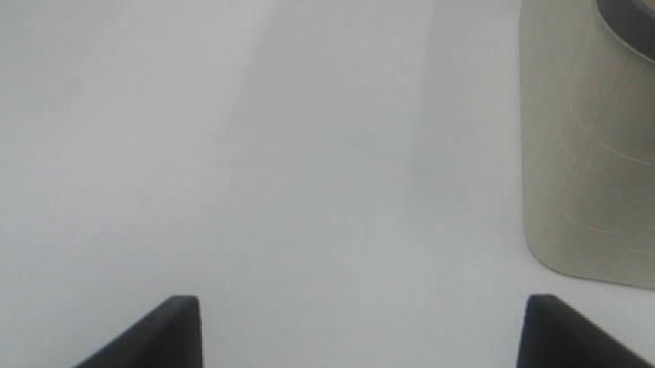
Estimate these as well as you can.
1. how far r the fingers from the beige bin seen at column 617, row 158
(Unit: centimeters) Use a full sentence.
The distance separating the beige bin seen at column 617, row 158 from the fingertips is 23.0 cm.
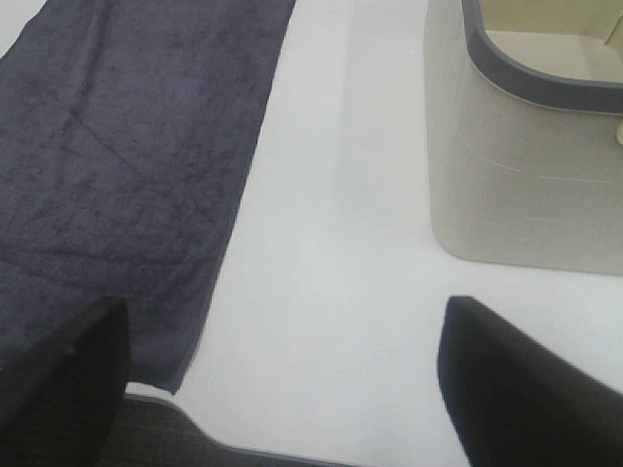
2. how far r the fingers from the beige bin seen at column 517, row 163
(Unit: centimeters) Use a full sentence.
The distance separating the beige bin seen at column 517, row 163 from the fingertips is 26.6 cm.
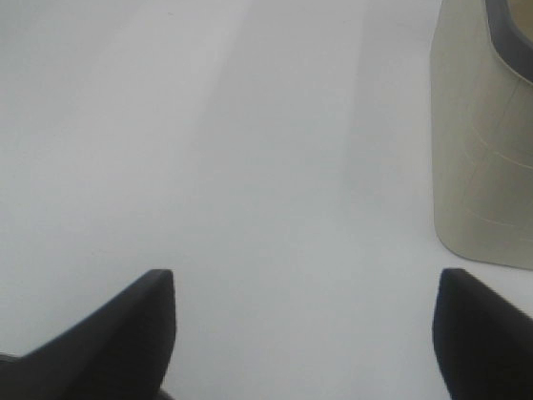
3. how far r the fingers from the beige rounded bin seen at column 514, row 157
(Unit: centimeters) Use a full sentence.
The distance separating the beige rounded bin seen at column 514, row 157 from the fingertips is 22.9 cm.
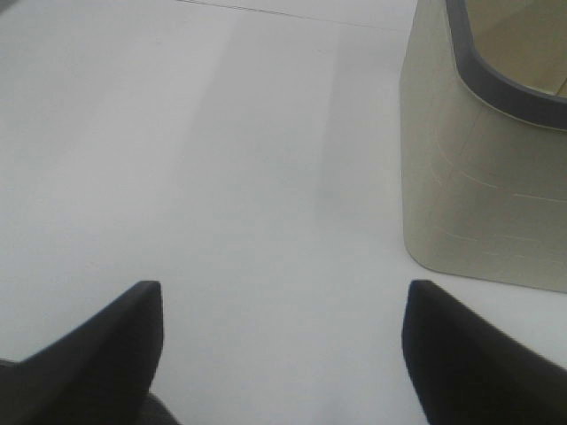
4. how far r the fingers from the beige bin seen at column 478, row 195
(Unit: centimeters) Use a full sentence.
The distance separating the beige bin seen at column 478, row 195 from the fingertips is 23.8 cm.
